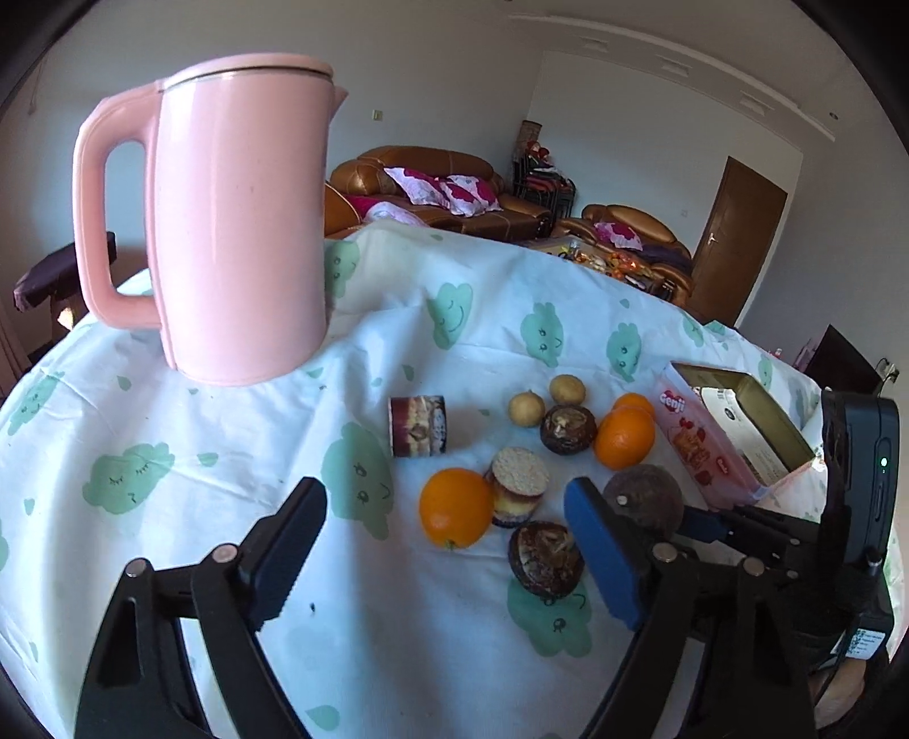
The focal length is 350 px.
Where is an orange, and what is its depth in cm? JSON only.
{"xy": [455, 498], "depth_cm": 14.9}
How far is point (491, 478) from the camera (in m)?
0.167
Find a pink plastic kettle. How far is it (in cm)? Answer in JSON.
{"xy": [232, 134], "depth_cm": 12.0}
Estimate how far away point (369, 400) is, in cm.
21.1
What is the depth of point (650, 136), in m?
2.784
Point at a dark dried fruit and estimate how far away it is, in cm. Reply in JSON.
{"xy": [569, 427], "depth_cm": 21.1}
